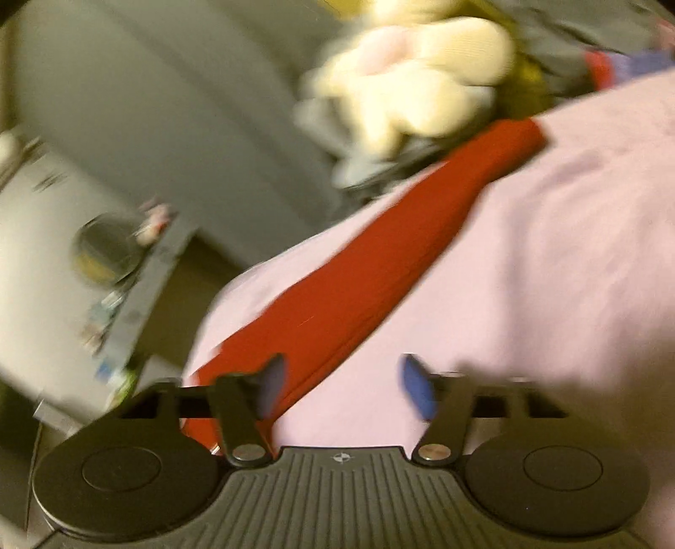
### what is distance of the point at (521, 106) to the camera
Answer in m. Digits only.
0.587

### what is distance of the point at (268, 61) to the camera
Answer in m. Digits only.
0.804

### what is distance of the point at (457, 308) to the camera
Answer in m. Digits only.
0.230

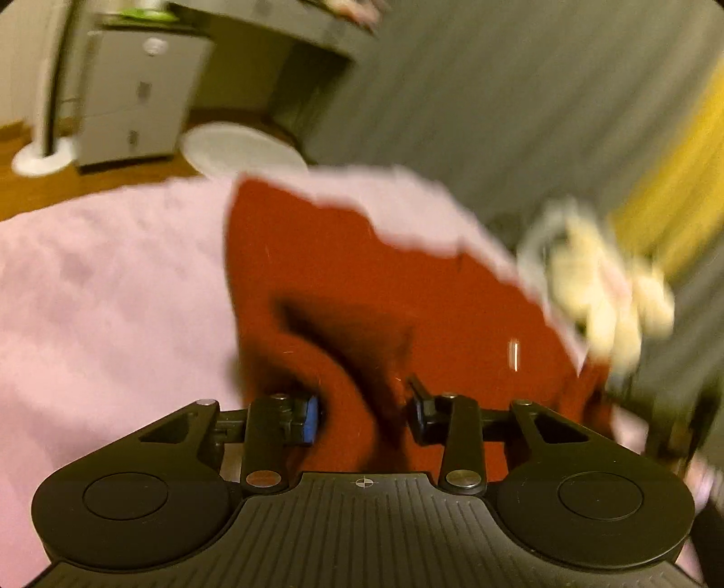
### what is distance of the point at (273, 148) to the camera
Answer in m. Digits only.
1.510

### what is distance of the point at (180, 291) to the camera
Answer in m. Digits only.
0.214

### what is distance of the point at (548, 275) to the camera
Answer in m. Digits only.
1.028

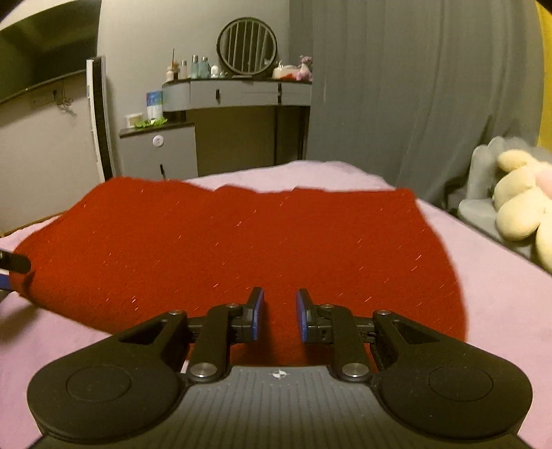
### what is distance of the point at (323, 121) to the camera
Answer in m. Digits only.
1.478

### what is distance of the point at (82, 107) to the camera
Answer in m. Digits only.
1.139

### what is distance of the point at (342, 82) to the camera
Answer in m. Digits only.
1.258

